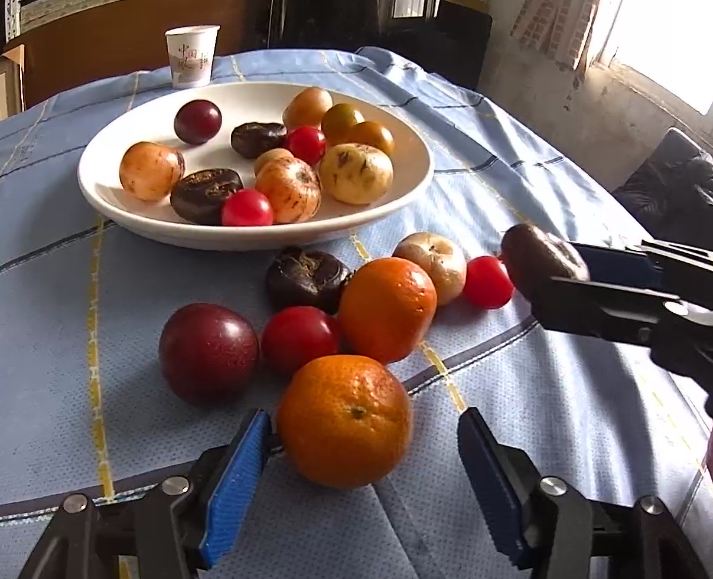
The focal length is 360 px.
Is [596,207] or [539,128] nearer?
[596,207]

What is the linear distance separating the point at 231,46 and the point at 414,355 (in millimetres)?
1283

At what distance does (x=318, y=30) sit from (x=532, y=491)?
1359 mm

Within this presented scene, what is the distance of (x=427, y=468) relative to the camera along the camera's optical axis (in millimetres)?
131

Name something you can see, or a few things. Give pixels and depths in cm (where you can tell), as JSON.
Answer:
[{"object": "cup", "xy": [191, 56], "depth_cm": 36.0}, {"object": "orange", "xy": [344, 420], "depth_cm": 10.3}, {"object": "plum", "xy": [208, 350], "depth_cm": 12.0}, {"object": "blue-clothed counter", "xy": [15, 408]}, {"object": "dark fruit", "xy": [539, 261], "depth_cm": 11.4}]

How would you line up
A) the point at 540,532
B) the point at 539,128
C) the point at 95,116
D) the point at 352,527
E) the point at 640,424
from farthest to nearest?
the point at 539,128 → the point at 95,116 → the point at 640,424 → the point at 352,527 → the point at 540,532

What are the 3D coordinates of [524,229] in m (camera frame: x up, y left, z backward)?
(0.023, -0.061, -0.121)

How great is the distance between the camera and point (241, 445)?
9.1cm

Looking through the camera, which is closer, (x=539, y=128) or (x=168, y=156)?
(x=168, y=156)

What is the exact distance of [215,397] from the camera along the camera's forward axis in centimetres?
12.3

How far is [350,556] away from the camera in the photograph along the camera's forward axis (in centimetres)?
10.3

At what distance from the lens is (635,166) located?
3.370 feet

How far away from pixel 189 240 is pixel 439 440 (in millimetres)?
142

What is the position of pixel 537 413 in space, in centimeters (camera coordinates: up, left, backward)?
(-5.9, -9.0, -15.6)

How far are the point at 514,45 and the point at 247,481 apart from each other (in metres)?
1.795

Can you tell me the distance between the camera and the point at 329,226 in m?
0.167

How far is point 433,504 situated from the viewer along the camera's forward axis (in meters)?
0.120

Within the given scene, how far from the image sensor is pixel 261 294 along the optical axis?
0.587 ft
